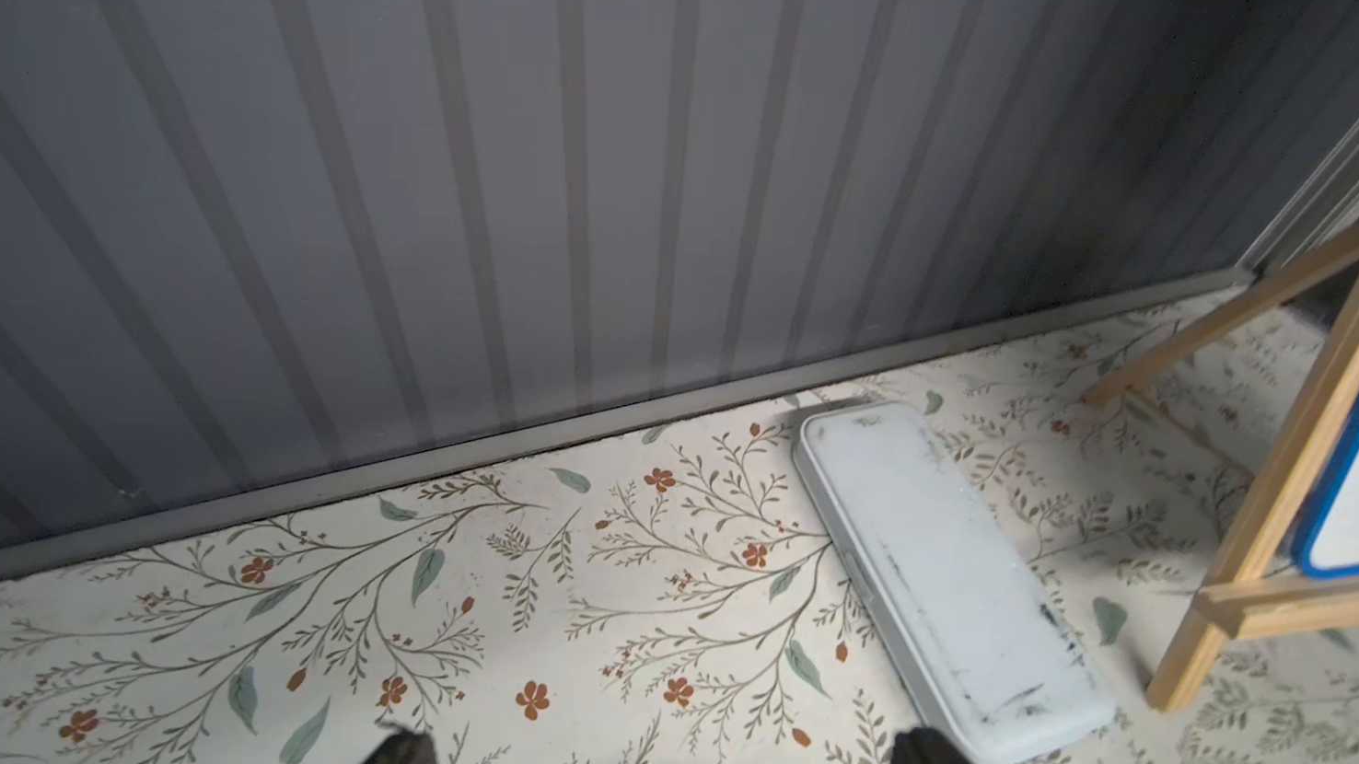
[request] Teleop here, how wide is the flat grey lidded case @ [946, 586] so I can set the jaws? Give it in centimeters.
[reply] 9cm.
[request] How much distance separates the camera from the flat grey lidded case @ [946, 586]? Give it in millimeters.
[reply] 331mm.
